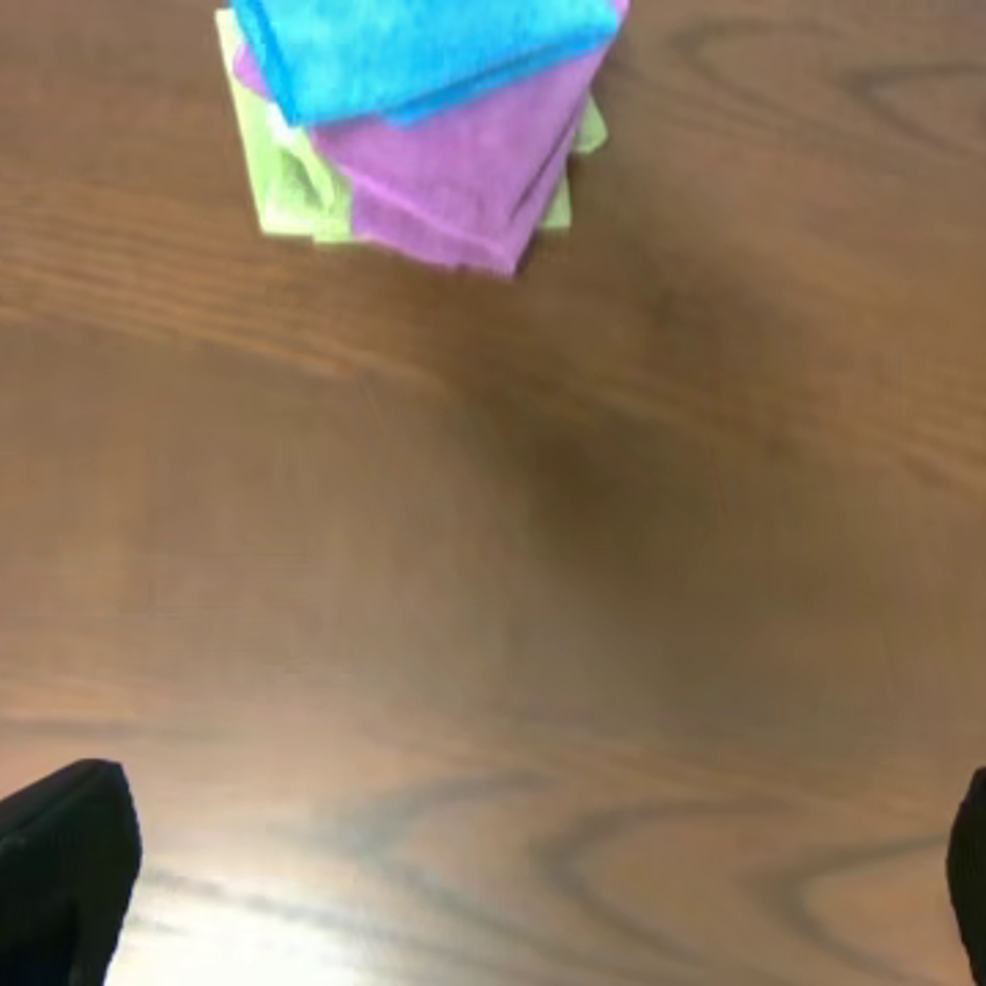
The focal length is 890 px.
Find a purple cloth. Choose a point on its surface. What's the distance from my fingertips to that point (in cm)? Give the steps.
Where the fingertips would meet: pixel (527, 809), depth: about 9.5 cm
Purple cloth: pixel (453, 173), depth: about 40.8 cm
Forward = object depth - fingertip depth = 40.8 - 9.5 = 31.3 cm
Right of the fingertips: about -3.7 cm
Down from the fingertips: about -18.1 cm
Straight-line distance = sqrt(forward^2 + right^2 + down^2) = sqrt(31.3^2 + (-3.7)^2 + (-18.1)^2) = 36.3 cm
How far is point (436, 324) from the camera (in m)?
0.472
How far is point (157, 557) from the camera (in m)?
0.426
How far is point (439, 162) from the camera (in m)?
0.406
